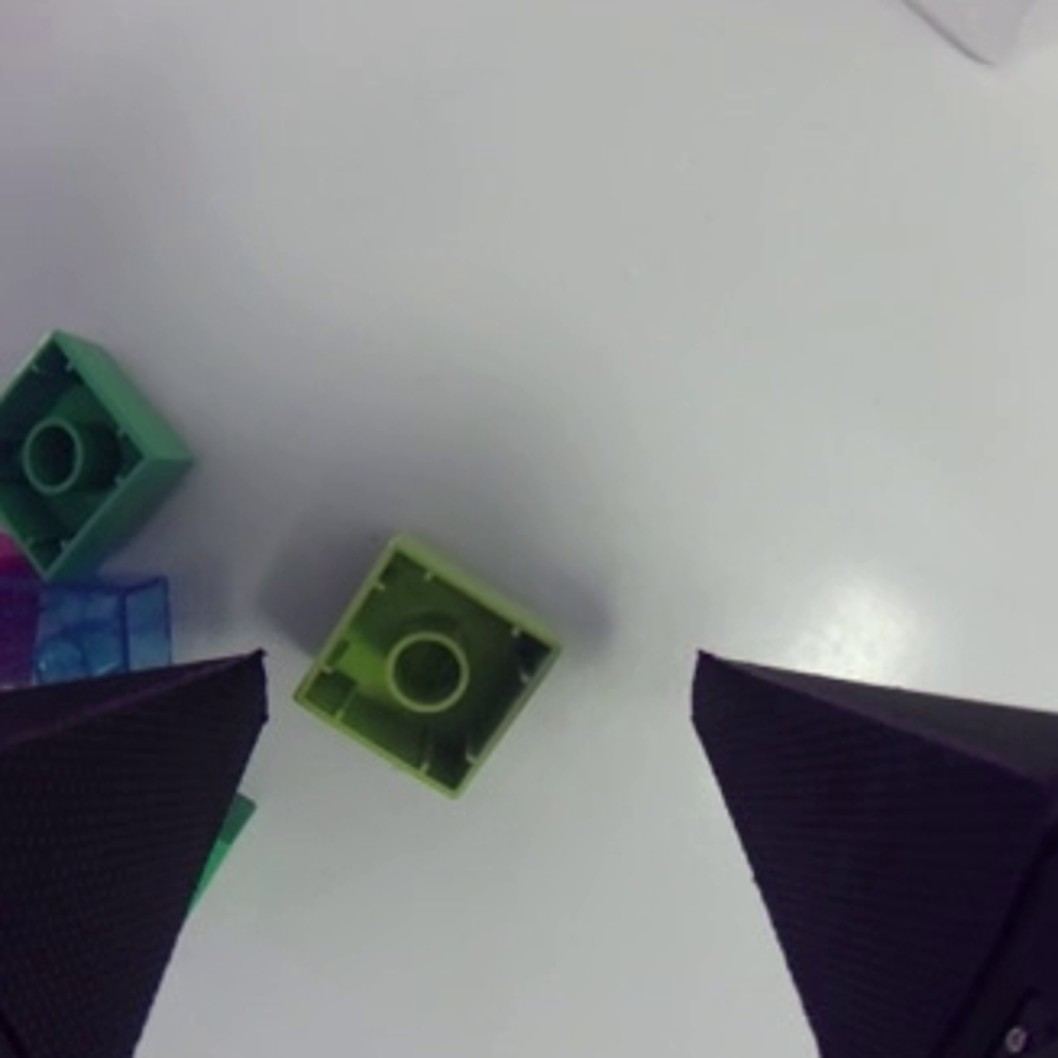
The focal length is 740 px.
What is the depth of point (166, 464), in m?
0.120
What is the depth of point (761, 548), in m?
0.135
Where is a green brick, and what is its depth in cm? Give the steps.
Pixel: (435, 661)
Edges: (346, 615), (509, 720)
Size in the image = √((509 − 346)² + (720 − 615)²) = 194 px
Physical size ≈ 3.1 cm
Depth = focal length × physical size / size in the image = 740 × 3.1 / 194 = 11.8 cm
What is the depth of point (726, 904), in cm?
13.6
